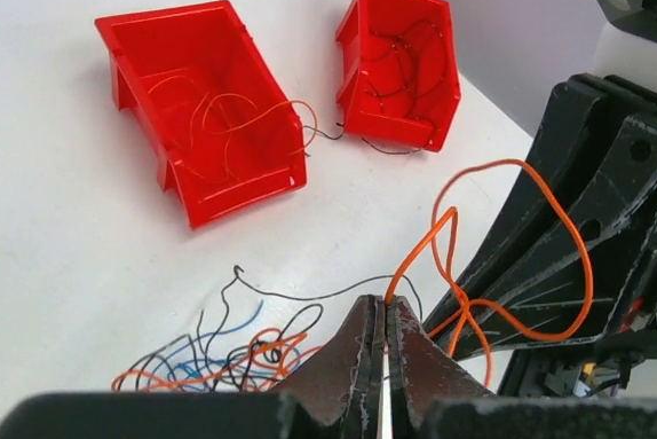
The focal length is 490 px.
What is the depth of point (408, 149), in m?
0.590
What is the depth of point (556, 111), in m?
0.198
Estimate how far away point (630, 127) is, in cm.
17.2
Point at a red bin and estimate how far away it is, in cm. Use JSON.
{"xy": [397, 98], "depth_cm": 59.9}
